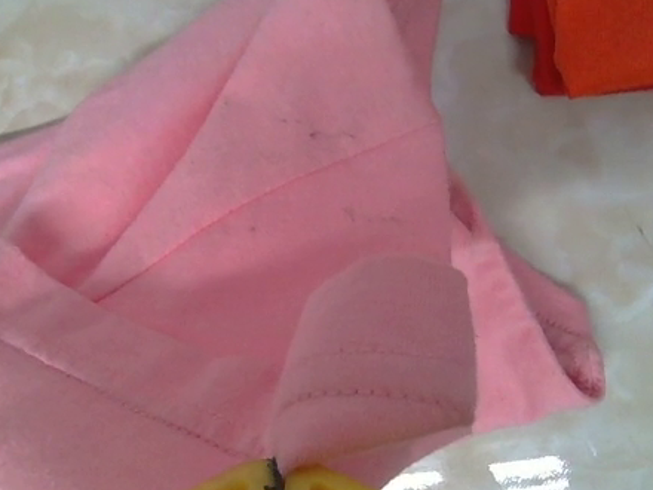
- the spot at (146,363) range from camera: 19.9 cm.
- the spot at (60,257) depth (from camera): 20.9 cm.
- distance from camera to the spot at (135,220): 20.9 cm.
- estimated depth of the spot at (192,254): 20.7 cm.
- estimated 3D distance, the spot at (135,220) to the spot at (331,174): 7.3 cm.
